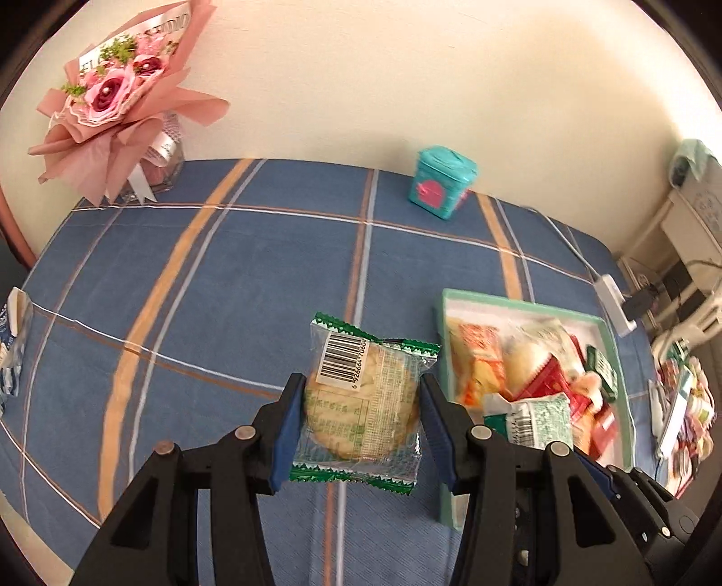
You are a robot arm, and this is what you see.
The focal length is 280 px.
Estimate depth: the blue plaid-clothed counter at (203,293). Use centimeters. Roughly is fine. Tell me briefly.
Roughly 27 cm from the viewpoint.
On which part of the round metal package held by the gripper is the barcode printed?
The package is clear plastic, not metal; the barcode is near its top.
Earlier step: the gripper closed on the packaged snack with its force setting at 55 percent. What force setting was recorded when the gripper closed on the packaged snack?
55 percent
Tell me the distance from the camera to the spot at pixel (249,291). Use centimeters. Roughly is fine. Tell me briefly.
Estimated at 28 cm.
What's the depth of the spot at pixel (467,164) in this frame (centimeters)? Roughly is fine. Tell me briefly.
I'd say 34 cm.
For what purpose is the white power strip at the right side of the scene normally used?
Supplying electricity to several devices
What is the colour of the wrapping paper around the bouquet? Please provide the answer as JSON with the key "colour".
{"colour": "pink"}
